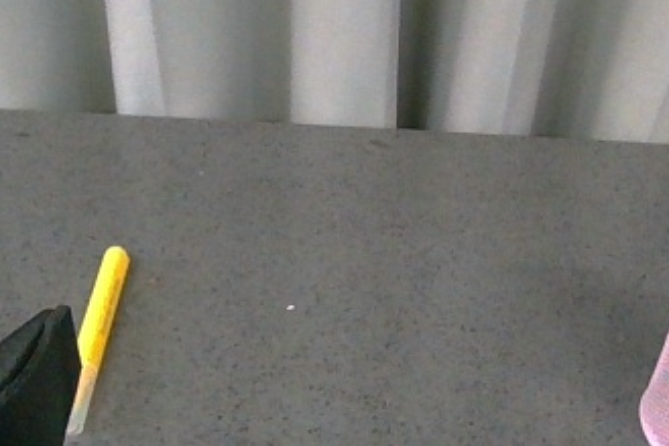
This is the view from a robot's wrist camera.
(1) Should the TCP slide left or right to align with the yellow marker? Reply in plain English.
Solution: I'd say left.
